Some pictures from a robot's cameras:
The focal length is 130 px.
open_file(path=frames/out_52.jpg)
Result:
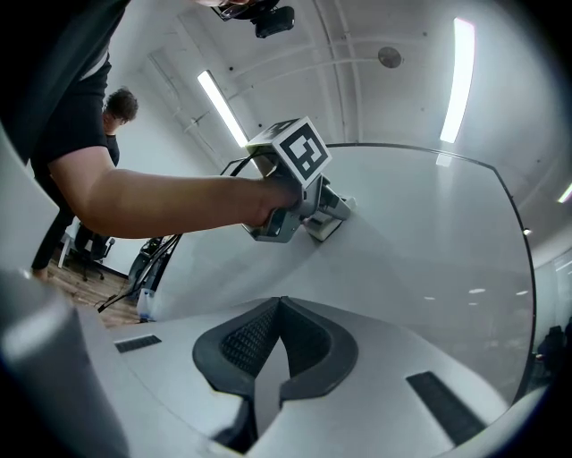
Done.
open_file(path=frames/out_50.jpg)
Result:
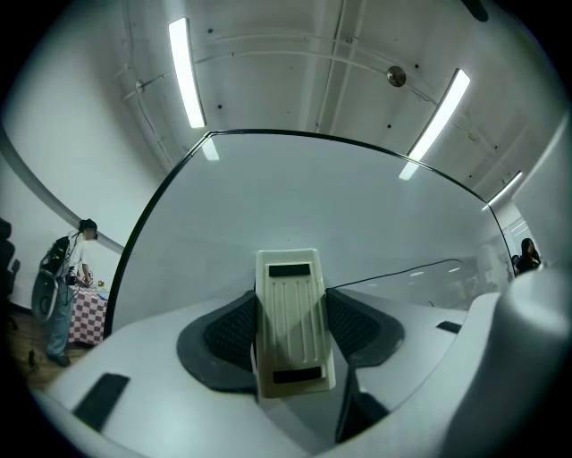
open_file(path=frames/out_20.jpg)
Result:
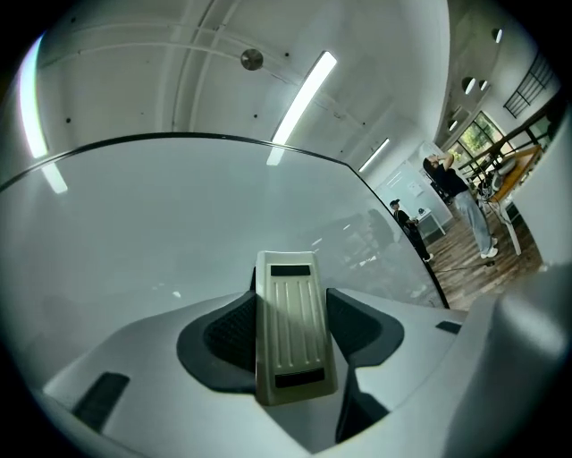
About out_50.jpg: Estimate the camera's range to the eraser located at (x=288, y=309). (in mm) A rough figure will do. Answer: roughly 88 mm
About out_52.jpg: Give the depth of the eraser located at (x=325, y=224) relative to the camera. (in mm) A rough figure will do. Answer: roughly 259 mm
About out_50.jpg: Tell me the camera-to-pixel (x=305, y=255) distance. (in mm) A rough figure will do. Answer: roughly 103 mm
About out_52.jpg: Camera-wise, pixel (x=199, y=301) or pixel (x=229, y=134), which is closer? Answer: pixel (x=199, y=301)
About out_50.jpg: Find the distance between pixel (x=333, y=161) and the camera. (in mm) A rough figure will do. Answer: roughly 229 mm
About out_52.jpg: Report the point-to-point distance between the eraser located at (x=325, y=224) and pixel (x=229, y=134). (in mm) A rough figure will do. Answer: roughly 2875 mm
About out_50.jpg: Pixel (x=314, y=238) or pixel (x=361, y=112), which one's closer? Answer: pixel (x=314, y=238)
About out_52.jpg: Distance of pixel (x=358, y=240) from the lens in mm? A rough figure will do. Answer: roughly 251 mm
